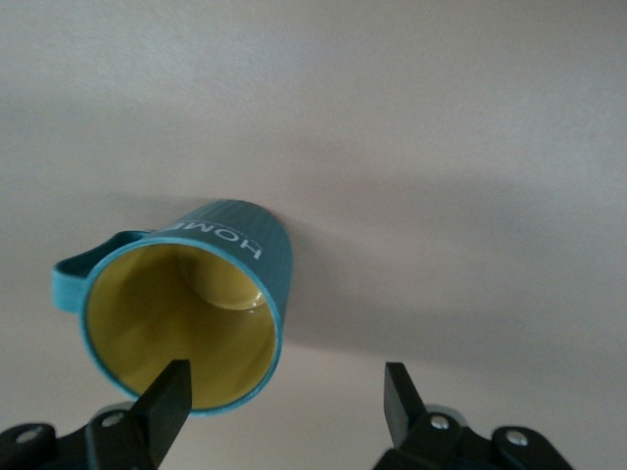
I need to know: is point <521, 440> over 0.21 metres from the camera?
No
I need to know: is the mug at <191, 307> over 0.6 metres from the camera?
No
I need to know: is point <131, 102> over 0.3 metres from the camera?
No
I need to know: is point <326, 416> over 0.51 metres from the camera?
No
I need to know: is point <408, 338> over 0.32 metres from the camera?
No
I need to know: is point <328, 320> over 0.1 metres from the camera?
Yes
